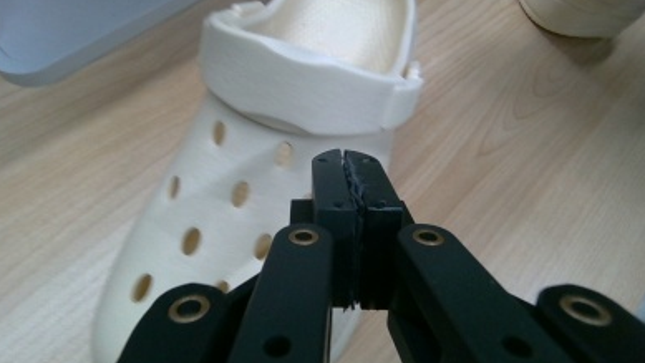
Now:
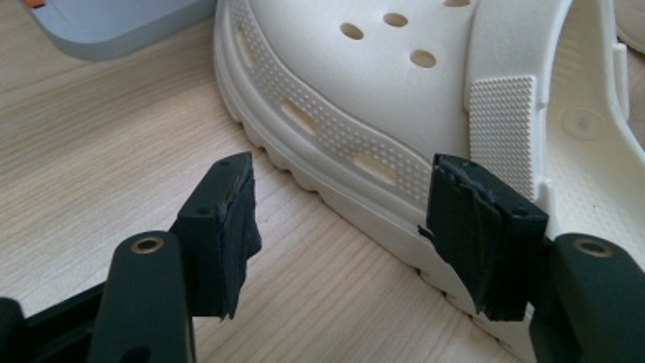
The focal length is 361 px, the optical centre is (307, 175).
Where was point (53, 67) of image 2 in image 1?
[2, 94]
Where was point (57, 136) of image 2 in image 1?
[5, 150]
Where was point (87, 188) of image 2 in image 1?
[29, 190]
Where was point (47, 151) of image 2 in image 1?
out of view
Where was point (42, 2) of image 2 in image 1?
out of view
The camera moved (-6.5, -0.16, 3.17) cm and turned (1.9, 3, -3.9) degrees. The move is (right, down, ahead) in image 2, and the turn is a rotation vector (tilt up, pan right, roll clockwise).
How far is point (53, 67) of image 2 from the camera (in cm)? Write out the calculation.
Same point in image 1: (2, 94)
Lens distortion: small
Corrected for the turn = (2, 94) rotated by (-1.9, -3, 3.9) degrees = (-23, 81)
Parallax in x = -23 - 53 = -76 px
Pixels from centre = -23 - 307 = -330 px
Depth = (focal length * move right - pixels from centre * move ahead) / parallax = (361 * (-6.5) - (-330) * 3.17) / (-76) = (-2346.5 - (-1046.1)) / (-76) = -1300.4 / (-76) = 17.1 cm
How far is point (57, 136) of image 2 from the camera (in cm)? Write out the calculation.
Same point in image 1: (5, 150)
Lens distortion: small
Corrected for the turn = (5, 150) rotated by (-1.9, -3, 3.9) degrees = (-26, 139)
Parallax in x = -26 - 57 = -83 px
Pixels from centre = -26 - 307 = -333 px
Depth = (focal length * move right - pixels from centre * move ahead) / parallax = (361 * (-6.5) - (-333) * 3.17) / (-83) = (-2346.5 - (-1055.61)) / (-83) = -1290.89 / (-83) = 15.6 cm
